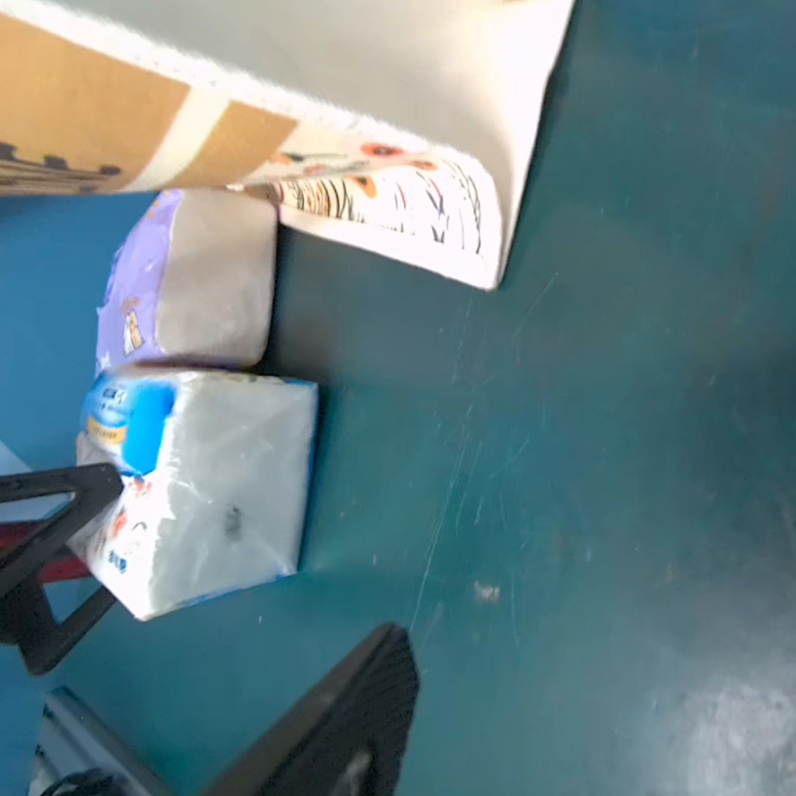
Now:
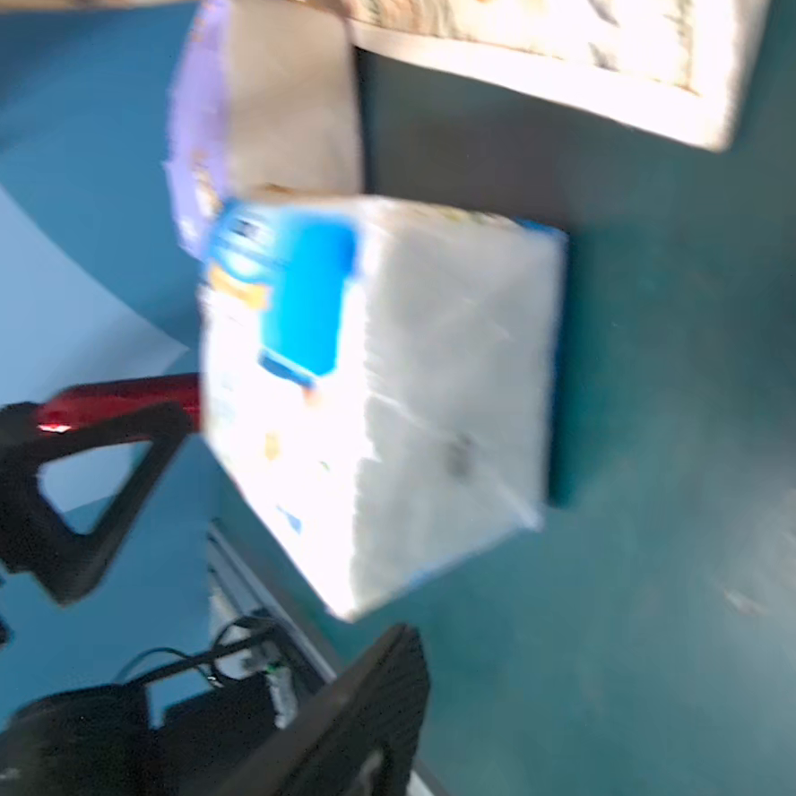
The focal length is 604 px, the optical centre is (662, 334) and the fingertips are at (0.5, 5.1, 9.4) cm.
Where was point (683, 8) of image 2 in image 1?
[476, 208]
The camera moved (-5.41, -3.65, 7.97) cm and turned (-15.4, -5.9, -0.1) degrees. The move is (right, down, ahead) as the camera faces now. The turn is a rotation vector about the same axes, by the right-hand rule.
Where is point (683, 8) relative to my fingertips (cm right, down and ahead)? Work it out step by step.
In image 1: (476, 208)
Lens distortion: small
Corrected for the turn = (476, 208) rotated by (15.4, 5.9, 0.1) degrees = (528, 30)
Shift in x = 528 − 683 = -155 px
Pixels from centre = 528 − 662 = -134 px
Depth = (focal length × move right − pixels from centre × move ahead) / shift = (604 × (-5.41) − (-134) × 7.97) / (-155) = (-3267.64 − (-1067.98)) / (-155) = -2199.66 / (-155) = 14.2 cm
Right of the camera ≈ 0.5 cm
Down from the camera ≈ -7.1 cm
Offset = (right, down, depth) − fingertips = (0.5, -7.1, 14.2) − (0.5, 5.1, 9.4) = (0.0, -12.2, 4.8) cm
If I closed now, would that point be between the fingertips? no
